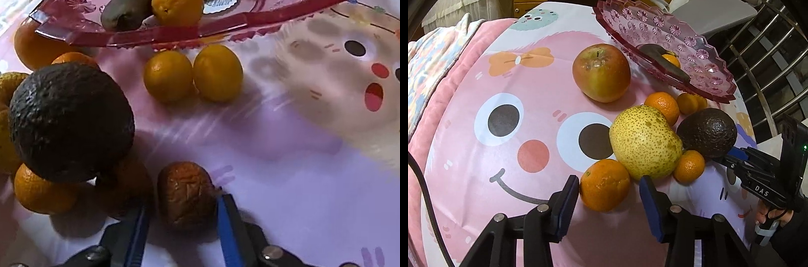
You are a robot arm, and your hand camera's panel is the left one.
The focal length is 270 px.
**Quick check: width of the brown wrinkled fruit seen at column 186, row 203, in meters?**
approx. 0.027 m

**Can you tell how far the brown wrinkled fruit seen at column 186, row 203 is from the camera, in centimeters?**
approx. 11.5 cm

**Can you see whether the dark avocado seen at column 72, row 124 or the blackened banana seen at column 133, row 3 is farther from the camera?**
the blackened banana

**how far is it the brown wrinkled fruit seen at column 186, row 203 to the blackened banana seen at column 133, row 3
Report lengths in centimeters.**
approx. 13.3 cm

